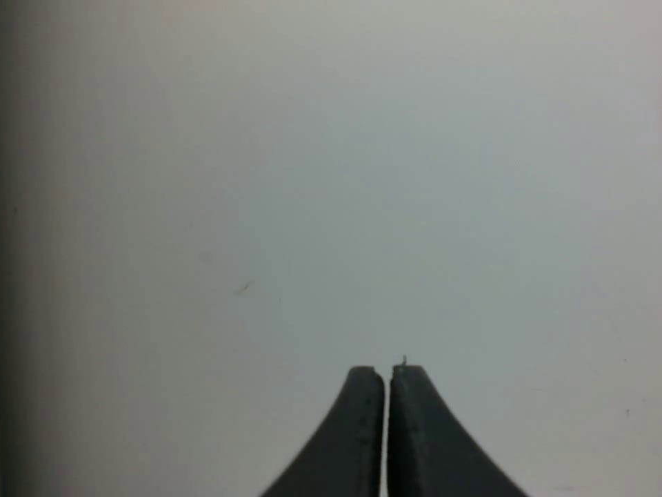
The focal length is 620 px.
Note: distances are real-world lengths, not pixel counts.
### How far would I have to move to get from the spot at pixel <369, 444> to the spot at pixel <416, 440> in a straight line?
0.6 centimeters

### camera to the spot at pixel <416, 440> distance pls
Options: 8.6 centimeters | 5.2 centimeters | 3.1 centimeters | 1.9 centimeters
8.6 centimeters

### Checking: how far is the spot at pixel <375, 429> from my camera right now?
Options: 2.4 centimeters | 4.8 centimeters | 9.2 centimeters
9.2 centimeters

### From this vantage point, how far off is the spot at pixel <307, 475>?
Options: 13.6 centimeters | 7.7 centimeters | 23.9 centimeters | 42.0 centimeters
7.7 centimeters

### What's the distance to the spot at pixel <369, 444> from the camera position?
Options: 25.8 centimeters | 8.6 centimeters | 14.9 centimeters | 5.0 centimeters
8.6 centimeters

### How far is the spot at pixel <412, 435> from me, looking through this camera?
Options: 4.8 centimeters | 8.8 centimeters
8.8 centimeters

